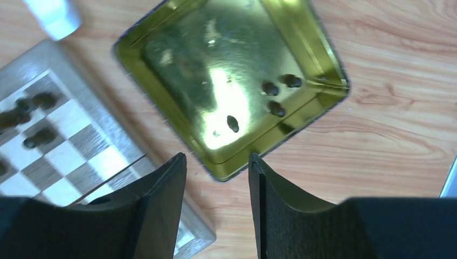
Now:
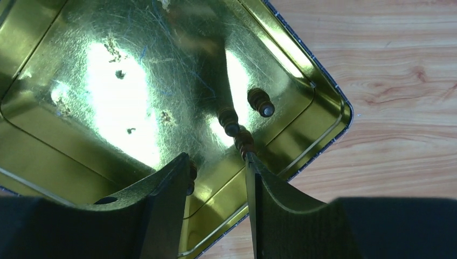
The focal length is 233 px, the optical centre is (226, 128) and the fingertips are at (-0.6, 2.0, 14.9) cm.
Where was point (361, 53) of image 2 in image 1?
[355, 67]
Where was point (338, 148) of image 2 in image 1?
[334, 131]
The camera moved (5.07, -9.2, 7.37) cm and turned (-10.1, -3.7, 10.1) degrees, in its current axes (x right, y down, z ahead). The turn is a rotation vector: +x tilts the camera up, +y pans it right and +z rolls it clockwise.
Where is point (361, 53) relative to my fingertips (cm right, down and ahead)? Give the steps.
Same point in image 1: (355, 67)
Lens distortion: small
With the camera's turn undone = (355, 67) rotated by (10.1, 3.7, -10.1) degrees = (368, -9)
Disparity in y = -9 - 53 = -62 px
Pixels from centre = -9 - 128 = -137 px
Depth = (focal length × move down - pixels from centre × move ahead) / disparity = (233 × (-9.2) - (-137) × 7.37) / (-62) = (-2143.6 - (-1009.69)) / (-62) = -1133.91 / (-62) = 18.3 cm
Right of the camera ≈ 10.8 cm
Down from the camera ≈ -5.9 cm
Offset = (right, down, depth) - fingertips = (10.8, -5.9, 18.3) - (-0.6, 2.0, 14.9) = (11.4, -7.9, 3.4) cm
Would closing now pinch that exact spot? no
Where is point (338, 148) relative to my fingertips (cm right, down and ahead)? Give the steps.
Same point in image 1: (334, 131)
Lens distortion: small
With the camera's turn undone = (334, 131) rotated by (10.1, 3.7, -10.1) degrees = (350, 68)
Disparity in y = 68 - 148 = -80 px
Pixels from centre = 68 - 128 = -60 px
Depth = (focal length × move down - pixels from centre × move ahead) / disparity = (233 × (-9.2) - (-60) × 7.37) / (-80) = (-2143.6 - (-442.2)) / (-80) = -1701.4 / (-80) = 21.3 cm
Right of the camera = (x - centre x) × depth / focal length = (338 - 226) × 21.3 / 233 = 10.2 cm
Down from the camera = (y - centre y) × depth / focal length = (148 - 128) × 21.3 / 233 = 1.8 cm
Offset = (right, down, depth) - fingertips = (10.2, 1.8, 21.3) - (-0.6, 2.0, 14.9) = (10.8, -0.2, 6.4) cm
Would closing now pinch that exact spot? no
